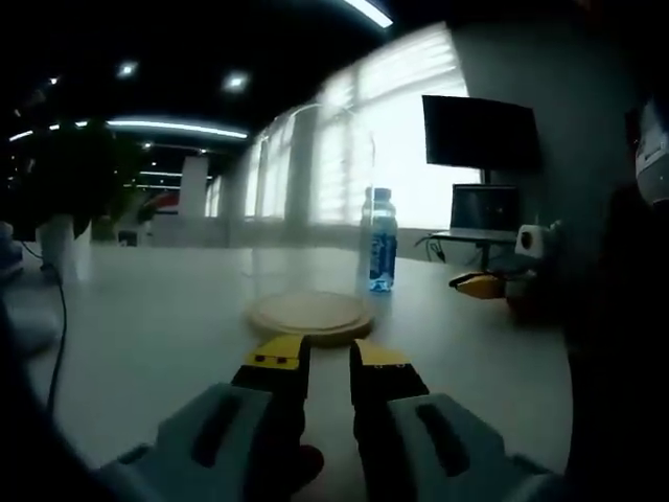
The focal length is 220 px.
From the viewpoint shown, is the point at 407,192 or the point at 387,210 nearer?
the point at 387,210

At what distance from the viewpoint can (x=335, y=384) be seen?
0.538 ft

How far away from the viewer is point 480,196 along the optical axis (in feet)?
3.074

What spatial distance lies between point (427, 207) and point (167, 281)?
1.452m

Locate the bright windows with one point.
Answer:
[387,136]

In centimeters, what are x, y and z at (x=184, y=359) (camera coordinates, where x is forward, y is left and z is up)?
(15.6, 15.4, -11.1)

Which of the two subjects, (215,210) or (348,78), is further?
(215,210)

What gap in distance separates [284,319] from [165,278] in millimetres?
411

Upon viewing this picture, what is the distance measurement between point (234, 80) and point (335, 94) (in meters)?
1.478

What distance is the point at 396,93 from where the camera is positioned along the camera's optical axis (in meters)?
1.495

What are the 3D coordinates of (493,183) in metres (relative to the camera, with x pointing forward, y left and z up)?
(0.984, -0.842, 0.343)

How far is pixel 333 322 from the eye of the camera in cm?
25.5

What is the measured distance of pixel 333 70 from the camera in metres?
2.073

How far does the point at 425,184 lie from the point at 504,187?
2.017ft

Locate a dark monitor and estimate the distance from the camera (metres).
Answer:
(481, 133), 0.791 metres

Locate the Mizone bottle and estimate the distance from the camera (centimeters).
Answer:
(378, 240), 44.3 centimeters

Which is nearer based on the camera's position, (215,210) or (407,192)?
(407,192)

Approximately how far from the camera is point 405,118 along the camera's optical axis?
4.809ft

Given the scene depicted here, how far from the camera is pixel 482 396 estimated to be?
12.5 centimetres

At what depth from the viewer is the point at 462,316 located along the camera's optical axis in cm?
32.1
